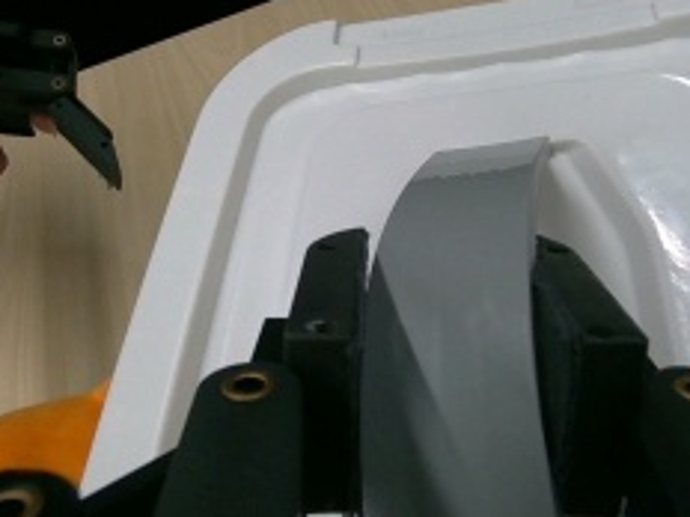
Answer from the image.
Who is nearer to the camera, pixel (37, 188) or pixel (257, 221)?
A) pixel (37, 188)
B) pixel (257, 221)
B
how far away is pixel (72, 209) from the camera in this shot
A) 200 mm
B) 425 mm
B
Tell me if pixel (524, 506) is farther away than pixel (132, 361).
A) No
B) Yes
A
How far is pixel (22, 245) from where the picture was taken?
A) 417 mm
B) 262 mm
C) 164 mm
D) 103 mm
A
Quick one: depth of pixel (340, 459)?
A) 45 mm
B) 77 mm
B
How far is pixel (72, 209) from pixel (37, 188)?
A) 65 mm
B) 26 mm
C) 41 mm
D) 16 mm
C
